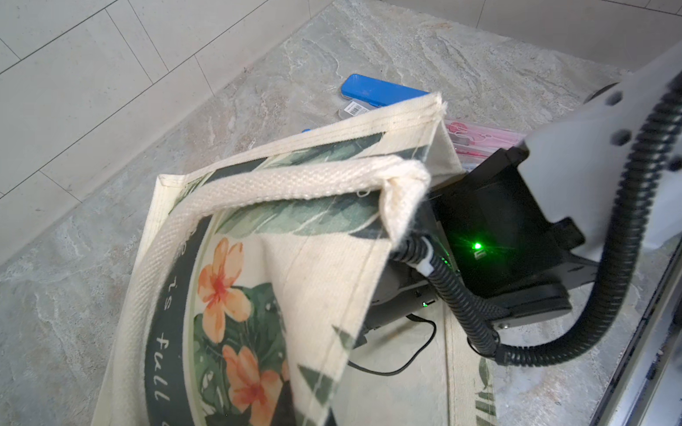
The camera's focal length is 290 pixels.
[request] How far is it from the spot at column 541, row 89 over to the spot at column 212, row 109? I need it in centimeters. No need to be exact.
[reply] roughly 57 cm
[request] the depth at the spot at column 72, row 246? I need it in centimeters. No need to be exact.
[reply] roughly 42 cm
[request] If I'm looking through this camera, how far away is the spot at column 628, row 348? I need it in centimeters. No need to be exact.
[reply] roughly 34 cm
